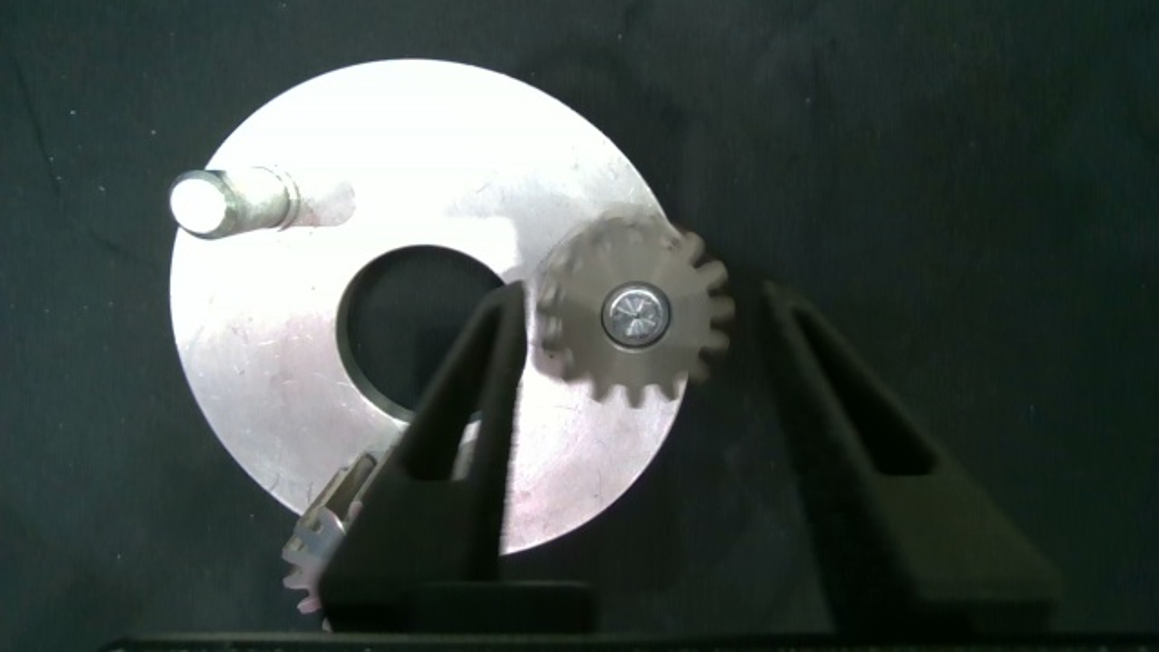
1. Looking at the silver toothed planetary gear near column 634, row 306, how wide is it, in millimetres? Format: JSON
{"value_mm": 39}
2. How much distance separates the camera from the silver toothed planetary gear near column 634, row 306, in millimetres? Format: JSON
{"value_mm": 119}
